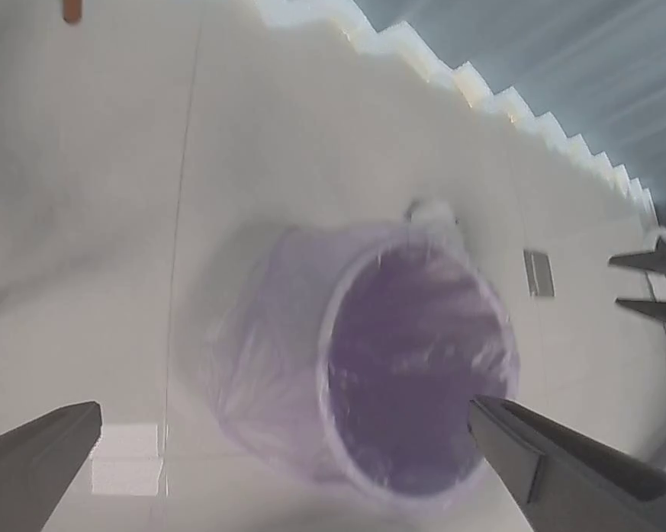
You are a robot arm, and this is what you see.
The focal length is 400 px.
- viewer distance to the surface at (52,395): 352 mm
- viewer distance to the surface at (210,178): 505 mm
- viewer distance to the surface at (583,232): 1141 mm
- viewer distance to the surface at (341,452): 265 mm
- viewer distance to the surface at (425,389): 405 mm
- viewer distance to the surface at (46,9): 399 mm
